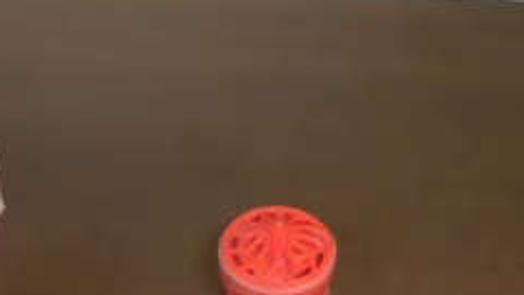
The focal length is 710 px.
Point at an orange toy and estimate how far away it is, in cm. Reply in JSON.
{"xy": [276, 243], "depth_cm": 31.2}
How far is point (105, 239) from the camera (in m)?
0.339
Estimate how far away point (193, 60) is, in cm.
49.4
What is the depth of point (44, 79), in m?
0.456
